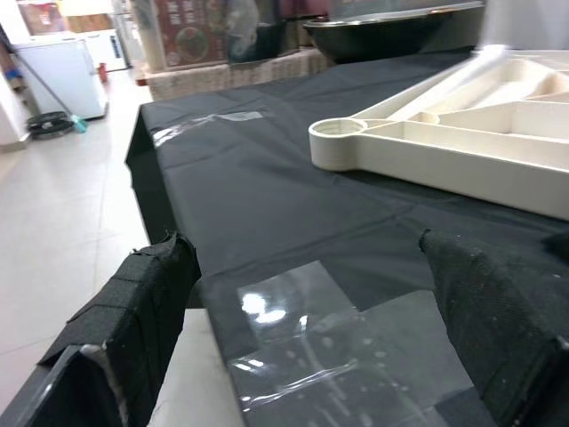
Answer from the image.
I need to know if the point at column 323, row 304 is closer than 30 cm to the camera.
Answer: yep
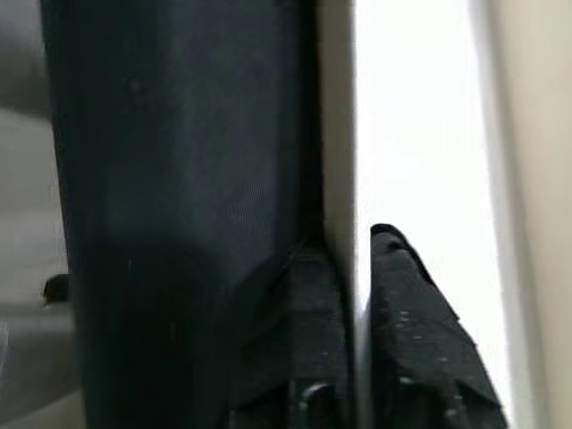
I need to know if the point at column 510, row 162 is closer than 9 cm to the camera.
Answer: nope
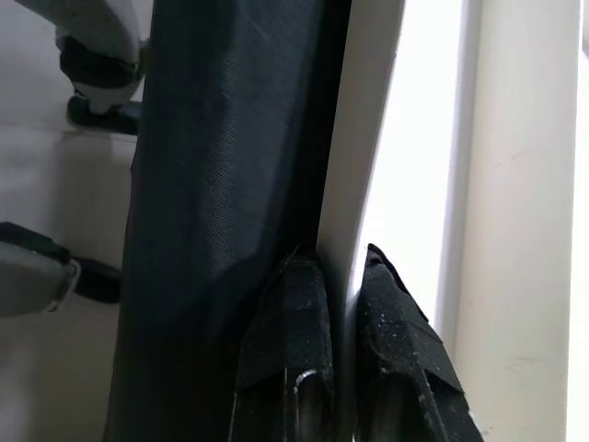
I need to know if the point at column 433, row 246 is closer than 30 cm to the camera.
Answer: yep
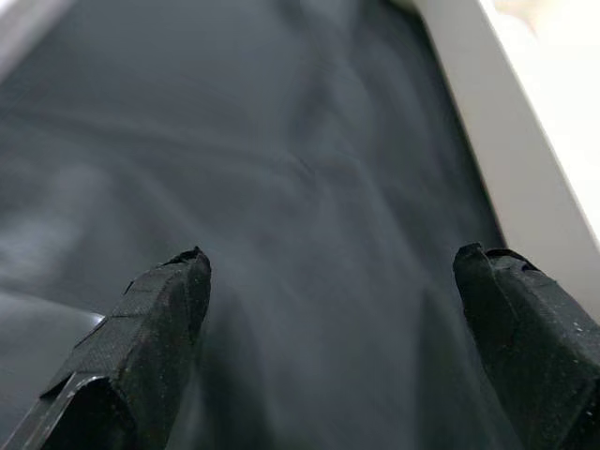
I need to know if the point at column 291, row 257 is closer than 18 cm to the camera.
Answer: yep
